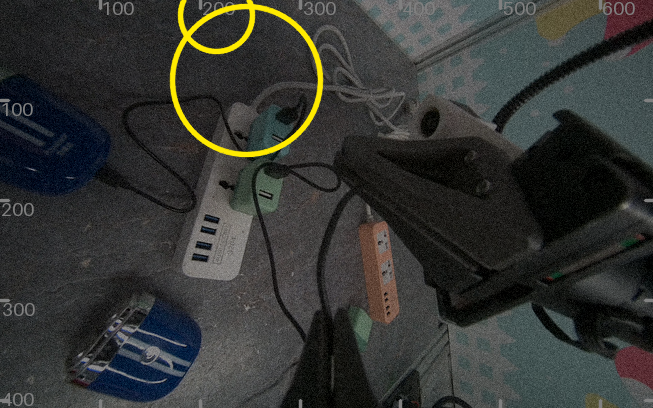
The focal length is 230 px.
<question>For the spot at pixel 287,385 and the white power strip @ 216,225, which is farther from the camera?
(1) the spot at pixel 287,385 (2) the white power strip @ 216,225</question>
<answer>2</answer>
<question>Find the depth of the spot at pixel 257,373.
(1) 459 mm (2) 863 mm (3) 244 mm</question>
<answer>3</answer>
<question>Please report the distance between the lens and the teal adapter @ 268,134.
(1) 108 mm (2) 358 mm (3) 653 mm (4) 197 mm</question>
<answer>4</answer>
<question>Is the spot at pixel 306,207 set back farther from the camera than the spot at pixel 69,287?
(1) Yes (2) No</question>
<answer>1</answer>
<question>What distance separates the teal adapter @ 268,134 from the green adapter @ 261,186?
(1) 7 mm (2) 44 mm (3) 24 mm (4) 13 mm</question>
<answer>2</answer>
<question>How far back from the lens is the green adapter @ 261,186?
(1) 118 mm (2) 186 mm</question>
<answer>2</answer>
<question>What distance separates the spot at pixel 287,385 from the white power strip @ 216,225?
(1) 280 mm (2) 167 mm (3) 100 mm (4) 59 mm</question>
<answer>2</answer>
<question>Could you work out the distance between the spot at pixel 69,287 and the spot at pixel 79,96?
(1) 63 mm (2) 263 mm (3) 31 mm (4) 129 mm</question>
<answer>4</answer>
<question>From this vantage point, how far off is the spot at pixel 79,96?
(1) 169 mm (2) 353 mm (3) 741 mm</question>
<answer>1</answer>
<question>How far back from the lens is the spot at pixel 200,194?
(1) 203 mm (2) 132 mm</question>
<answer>1</answer>
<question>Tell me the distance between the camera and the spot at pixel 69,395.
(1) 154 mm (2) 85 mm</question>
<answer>1</answer>
